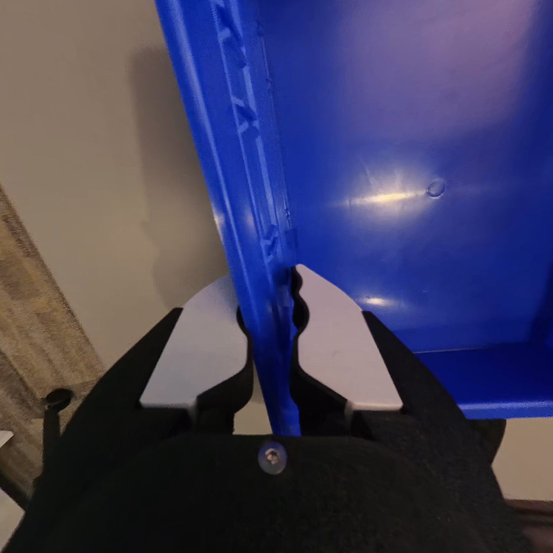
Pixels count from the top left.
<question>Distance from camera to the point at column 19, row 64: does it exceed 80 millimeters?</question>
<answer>yes</answer>
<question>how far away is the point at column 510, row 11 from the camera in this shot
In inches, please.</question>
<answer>About 4.9 inches.</answer>
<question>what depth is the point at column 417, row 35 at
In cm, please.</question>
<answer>The point at column 417, row 35 sits about 12.9 centimeters away.</answer>
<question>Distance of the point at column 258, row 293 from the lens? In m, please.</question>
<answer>About 0.095 meters from the camera.</answer>
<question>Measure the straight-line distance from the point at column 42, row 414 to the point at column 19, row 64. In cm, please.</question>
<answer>I'd say 209.0 centimeters.</answer>
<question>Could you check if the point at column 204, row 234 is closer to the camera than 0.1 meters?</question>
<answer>no</answer>
